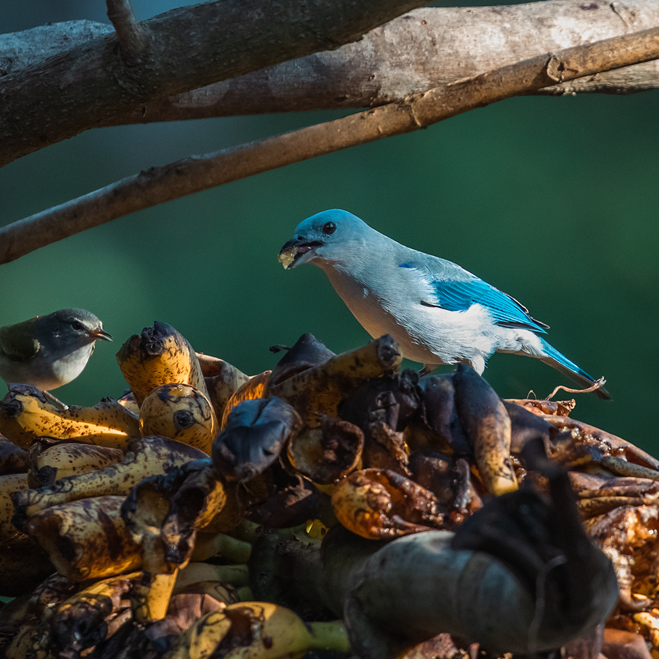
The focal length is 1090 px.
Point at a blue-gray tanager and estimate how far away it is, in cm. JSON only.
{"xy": [420, 298], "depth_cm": 46.3}
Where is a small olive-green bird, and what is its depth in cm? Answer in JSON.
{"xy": [43, 348], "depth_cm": 59.8}
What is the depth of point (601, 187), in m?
0.816
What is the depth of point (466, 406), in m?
0.257
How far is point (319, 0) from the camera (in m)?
0.297
